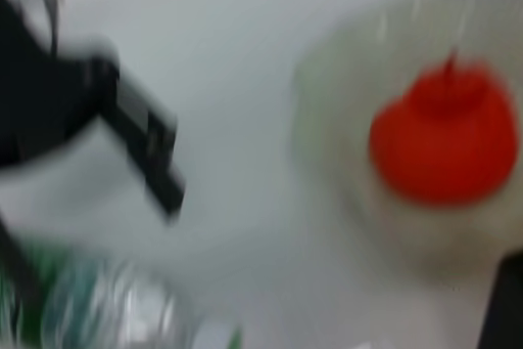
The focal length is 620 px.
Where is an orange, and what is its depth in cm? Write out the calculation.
Location: (441, 134)
Edges: (394, 191), (505, 90)
Size in the image = √((505 − 394)² + (191 − 90)²) = 150 px
Physical size ≈ 8.7 cm
Distance = focal length × physical size / size in the image = 620 × 8.7 / 150 = 36.0 cm
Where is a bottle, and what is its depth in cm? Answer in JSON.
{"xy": [84, 318], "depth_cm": 32.4}
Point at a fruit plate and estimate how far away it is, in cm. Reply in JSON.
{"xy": [328, 103], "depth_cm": 42.5}
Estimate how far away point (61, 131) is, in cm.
26.1
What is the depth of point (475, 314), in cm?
34.5
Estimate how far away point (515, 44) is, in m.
0.44
